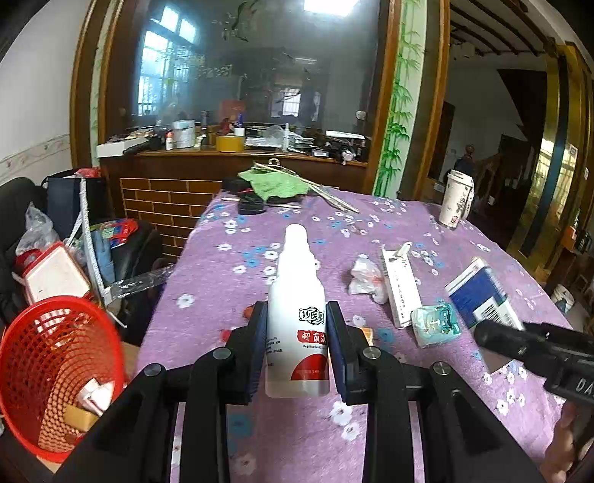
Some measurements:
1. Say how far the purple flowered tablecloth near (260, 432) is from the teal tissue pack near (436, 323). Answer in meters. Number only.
0.25
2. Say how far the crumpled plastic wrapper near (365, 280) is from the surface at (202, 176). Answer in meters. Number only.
0.74
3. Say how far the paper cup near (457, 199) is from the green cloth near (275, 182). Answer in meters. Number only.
0.55
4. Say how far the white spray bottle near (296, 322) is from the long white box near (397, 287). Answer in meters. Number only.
0.24
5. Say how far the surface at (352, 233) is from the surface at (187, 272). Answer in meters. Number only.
0.34
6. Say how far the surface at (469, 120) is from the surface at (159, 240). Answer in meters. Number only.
5.39
